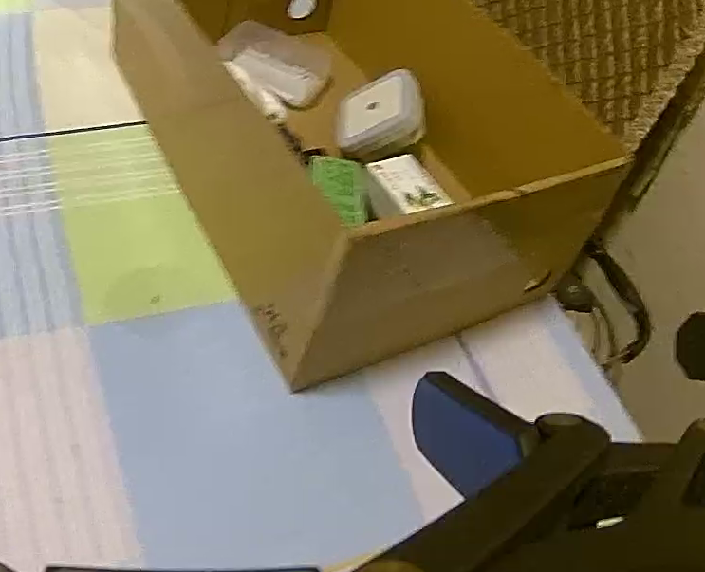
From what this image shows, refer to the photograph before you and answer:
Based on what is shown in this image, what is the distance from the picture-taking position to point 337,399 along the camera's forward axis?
40.7 centimetres

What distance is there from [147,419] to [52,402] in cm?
5.2

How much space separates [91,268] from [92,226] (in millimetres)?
36

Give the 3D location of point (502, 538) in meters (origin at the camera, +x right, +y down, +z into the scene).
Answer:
(0.018, 0.028, 0.075)

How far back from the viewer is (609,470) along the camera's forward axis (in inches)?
3.68

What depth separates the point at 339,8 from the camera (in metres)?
0.62

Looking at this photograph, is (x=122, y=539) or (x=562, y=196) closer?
(x=122, y=539)

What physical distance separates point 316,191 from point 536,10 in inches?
30.95

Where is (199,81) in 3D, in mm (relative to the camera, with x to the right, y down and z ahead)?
(-87, -119, 393)

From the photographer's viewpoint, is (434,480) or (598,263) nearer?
(434,480)

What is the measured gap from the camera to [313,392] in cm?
40.6

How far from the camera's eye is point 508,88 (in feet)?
1.58

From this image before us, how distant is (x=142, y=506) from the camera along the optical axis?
334 mm

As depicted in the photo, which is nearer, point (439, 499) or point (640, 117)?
point (439, 499)

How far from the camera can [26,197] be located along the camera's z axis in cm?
43.6

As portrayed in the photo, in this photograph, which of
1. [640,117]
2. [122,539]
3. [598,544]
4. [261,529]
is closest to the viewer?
[598,544]

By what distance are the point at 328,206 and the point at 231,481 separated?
0.15m

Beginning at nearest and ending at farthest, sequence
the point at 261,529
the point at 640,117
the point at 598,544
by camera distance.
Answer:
the point at 598,544, the point at 261,529, the point at 640,117

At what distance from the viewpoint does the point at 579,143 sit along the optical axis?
443 mm

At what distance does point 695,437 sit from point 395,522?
29.5 centimetres

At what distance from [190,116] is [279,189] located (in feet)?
0.38

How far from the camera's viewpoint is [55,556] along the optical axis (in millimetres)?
302

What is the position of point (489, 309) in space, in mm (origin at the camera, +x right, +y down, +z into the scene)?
(89, 16, 452)
